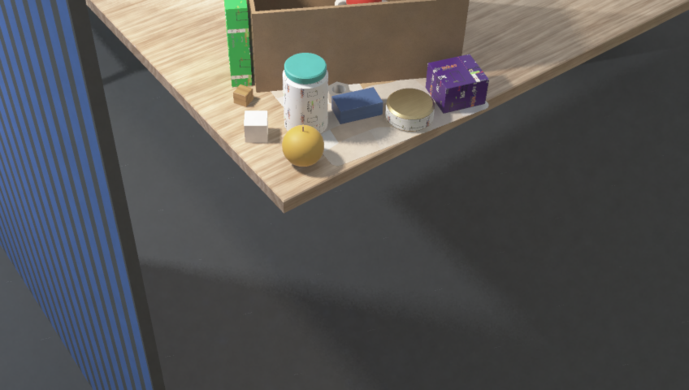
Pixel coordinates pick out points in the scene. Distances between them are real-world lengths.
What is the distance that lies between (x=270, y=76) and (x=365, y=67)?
0.564 ft

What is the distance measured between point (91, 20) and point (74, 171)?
80.63 inches

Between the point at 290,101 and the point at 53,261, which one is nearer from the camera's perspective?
the point at 290,101

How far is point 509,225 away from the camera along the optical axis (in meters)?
2.621

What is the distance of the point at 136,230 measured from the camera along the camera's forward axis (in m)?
2.576

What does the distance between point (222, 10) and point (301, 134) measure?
0.480 meters

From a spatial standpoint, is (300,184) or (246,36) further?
(246,36)

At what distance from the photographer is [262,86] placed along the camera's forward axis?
168.5 centimetres

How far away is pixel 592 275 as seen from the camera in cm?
250.0

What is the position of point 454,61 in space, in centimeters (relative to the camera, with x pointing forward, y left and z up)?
(167.7, -19.8, 24.1)

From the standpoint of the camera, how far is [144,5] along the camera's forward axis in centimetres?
188.1

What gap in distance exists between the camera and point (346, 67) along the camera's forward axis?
5.532ft

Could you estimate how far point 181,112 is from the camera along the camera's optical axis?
293.3 cm

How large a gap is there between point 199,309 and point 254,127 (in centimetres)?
93.9

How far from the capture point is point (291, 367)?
7.447ft

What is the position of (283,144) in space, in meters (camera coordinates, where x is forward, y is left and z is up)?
(1.529, 0.099, 0.083)

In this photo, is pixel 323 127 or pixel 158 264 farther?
pixel 158 264

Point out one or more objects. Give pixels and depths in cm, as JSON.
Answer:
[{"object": "jar", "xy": [305, 92], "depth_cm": 152.9}, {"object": "block", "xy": [357, 105], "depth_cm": 162.7}]
